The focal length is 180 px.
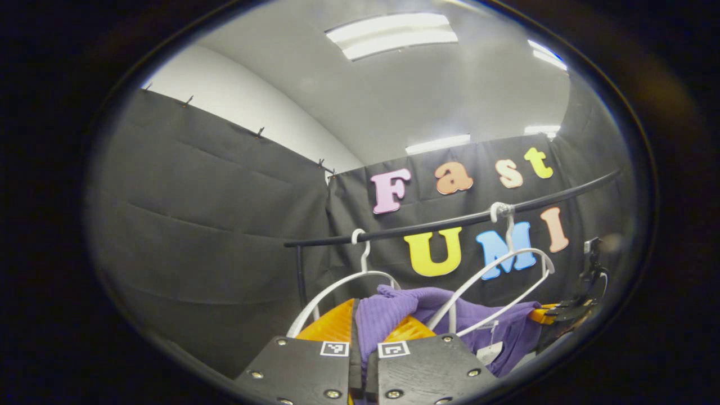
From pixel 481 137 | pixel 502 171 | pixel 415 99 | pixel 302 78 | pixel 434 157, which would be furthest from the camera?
pixel 481 137

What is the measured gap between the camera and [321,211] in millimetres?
1275

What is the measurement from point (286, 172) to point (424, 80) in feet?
6.634

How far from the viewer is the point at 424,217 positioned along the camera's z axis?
38.09 inches

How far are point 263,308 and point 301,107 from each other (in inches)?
102.08

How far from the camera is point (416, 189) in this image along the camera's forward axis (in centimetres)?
107.8

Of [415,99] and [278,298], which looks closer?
[278,298]

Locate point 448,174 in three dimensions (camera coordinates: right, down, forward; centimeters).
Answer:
(55.8, -20.7, 102.0)

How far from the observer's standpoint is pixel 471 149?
1.002 m

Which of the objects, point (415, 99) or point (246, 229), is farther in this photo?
point (415, 99)

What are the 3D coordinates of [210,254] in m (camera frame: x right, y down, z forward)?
(-0.630, 0.244, 0.537)

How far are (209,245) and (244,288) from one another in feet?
0.873

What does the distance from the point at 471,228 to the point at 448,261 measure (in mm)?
231

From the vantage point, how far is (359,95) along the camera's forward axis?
1.966 metres

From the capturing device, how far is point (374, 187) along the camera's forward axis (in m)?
1.228

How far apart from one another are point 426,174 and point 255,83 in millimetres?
2112

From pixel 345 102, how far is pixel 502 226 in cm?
235.6

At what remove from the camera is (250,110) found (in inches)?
47.92

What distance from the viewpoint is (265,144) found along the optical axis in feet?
3.455

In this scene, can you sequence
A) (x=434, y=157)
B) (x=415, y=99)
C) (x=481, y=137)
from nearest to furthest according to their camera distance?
(x=434, y=157), (x=415, y=99), (x=481, y=137)

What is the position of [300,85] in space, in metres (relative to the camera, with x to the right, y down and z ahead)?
(-0.744, -1.715, 1.734)

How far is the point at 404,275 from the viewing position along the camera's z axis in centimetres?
84.8
